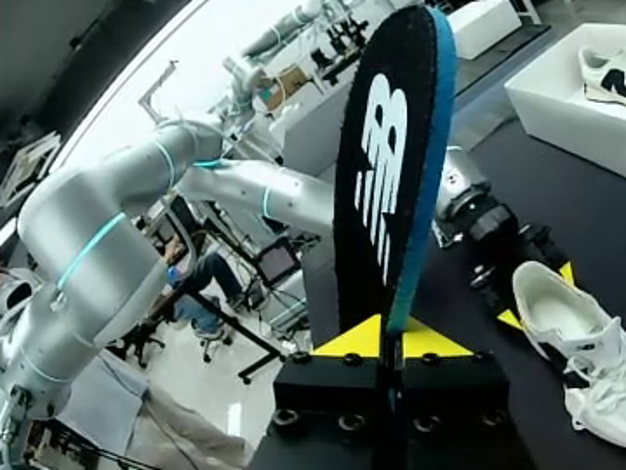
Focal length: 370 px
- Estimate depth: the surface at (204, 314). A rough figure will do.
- About 2.6 metres
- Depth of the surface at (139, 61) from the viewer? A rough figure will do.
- About 4.0 metres
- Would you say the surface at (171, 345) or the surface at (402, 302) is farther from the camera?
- The surface at (171, 345)
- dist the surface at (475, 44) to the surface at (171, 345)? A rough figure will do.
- About 3.7 metres
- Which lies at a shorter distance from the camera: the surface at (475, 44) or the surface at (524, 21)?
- The surface at (475, 44)
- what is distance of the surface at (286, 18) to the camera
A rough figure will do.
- About 1.4 metres
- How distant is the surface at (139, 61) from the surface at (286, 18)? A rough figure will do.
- About 3.7 metres
